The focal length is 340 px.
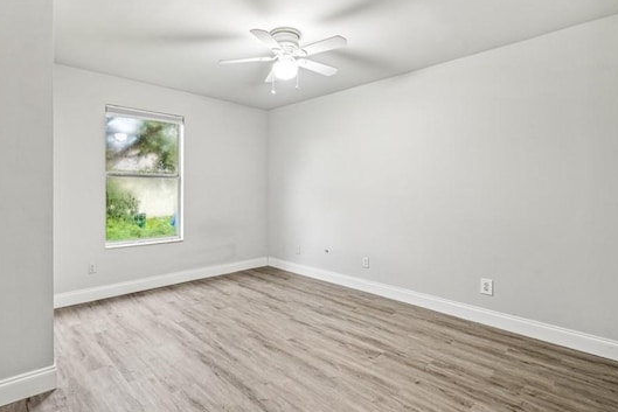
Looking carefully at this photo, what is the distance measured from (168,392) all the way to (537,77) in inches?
142

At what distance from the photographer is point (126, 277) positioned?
3906 mm

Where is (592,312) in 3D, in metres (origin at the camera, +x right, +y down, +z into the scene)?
(2.13, 0.80, 2.76)

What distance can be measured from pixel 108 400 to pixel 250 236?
336 centimetres

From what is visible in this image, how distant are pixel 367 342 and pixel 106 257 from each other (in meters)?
2.94

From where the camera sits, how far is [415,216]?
12.3ft

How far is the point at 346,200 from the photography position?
14.4 ft

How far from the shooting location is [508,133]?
311 centimetres

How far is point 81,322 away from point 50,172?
5.66ft

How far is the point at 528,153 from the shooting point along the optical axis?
3.01 metres

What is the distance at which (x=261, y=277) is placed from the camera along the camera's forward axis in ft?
15.6

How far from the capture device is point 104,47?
114 inches

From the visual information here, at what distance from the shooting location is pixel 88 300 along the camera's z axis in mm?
3568

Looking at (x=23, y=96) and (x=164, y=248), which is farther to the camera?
(x=164, y=248)

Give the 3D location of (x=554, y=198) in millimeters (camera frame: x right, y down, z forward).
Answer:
(1962, -61, 2895)

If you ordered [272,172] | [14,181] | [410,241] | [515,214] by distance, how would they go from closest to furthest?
[14,181]
[515,214]
[410,241]
[272,172]

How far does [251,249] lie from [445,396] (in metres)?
3.58

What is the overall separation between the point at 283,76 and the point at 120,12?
125 cm

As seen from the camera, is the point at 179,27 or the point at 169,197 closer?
the point at 179,27

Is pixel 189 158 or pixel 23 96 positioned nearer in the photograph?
pixel 23 96

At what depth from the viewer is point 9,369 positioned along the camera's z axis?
1.87 metres

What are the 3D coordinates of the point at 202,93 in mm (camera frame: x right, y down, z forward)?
(-1419, -1492, 4419)

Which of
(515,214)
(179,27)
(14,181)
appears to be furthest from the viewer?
(515,214)
